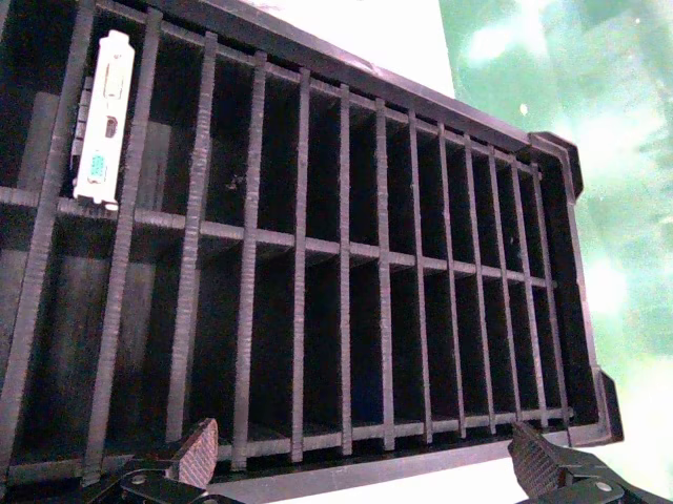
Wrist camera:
Query: Depth reading at the black container seen at (300, 242)? I need it in m.
Result: 0.305 m
Query: what depth is point (125, 37) at
I need it in m.
Result: 0.250 m
Query: Which is further off, point (590, 414) or point (279, 177)?
Result: Point (590, 414)
Query: In this image, which is closer: point (280, 327) or point (321, 474)?
Result: Point (321, 474)
Query: Report the depth value at point (230, 17). I need it in m.
Result: 0.293 m
Query: Point (319, 291) closer than 0.2 m to the lens?
Result: No
Query: How far apart, point to point, are point (125, 37) and point (590, 414)? I need it in m.
Result: 0.506 m
Query: Any idea how far point (280, 327) is from the black container seen at (300, 242)? I need it in m.
Result: 0.065 m
